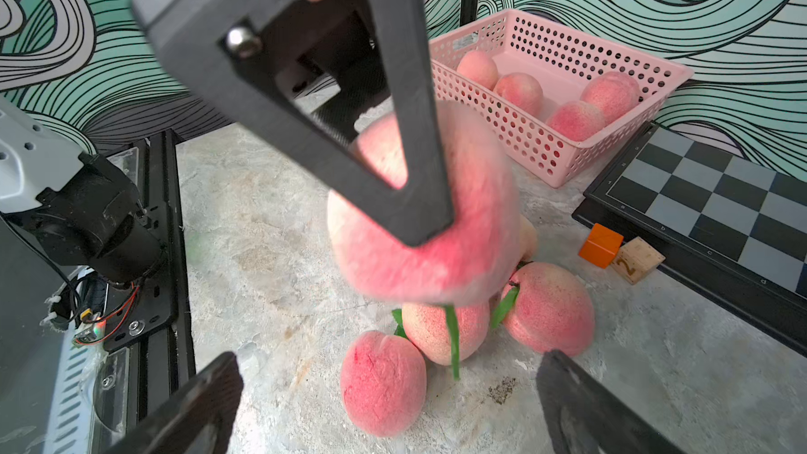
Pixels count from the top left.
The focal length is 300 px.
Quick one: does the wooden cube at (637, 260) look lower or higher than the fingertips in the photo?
Higher

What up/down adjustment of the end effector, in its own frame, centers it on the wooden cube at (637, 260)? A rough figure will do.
Down 11cm

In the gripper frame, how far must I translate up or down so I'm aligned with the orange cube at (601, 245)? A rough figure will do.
Down 10cm

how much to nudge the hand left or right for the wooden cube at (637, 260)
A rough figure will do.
Right 26cm

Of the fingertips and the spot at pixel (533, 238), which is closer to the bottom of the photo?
The fingertips

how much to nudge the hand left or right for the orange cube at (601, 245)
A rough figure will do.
Right 23cm

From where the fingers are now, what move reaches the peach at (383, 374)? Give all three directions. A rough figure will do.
Left 0cm; down 12cm; forward 8cm

